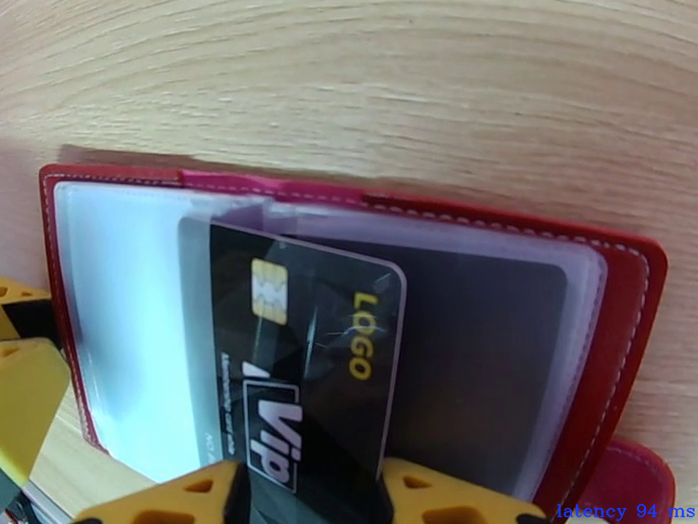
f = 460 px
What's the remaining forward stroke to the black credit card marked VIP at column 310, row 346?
0.2 inches
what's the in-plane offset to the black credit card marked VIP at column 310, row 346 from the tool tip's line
left by 0.0 inches; up by 1.3 inches
